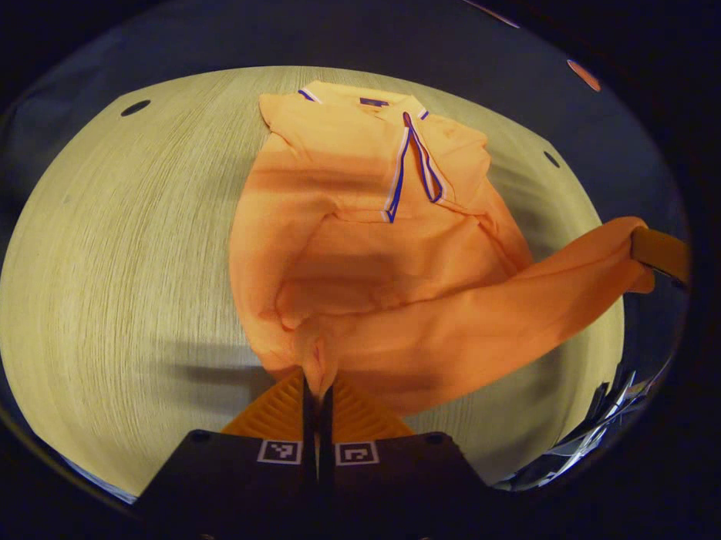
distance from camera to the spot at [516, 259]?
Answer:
It's roughly 8.4 in from the lens.
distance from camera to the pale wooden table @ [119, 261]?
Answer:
It's roughly 5.2 in from the lens.
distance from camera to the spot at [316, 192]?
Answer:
It's roughly 7.2 in from the lens.
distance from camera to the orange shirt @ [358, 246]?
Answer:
It's roughly 7.2 in from the lens.
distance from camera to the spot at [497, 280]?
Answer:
It's roughly 8.0 in from the lens.
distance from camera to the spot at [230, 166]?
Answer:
It's roughly 7.3 in from the lens.
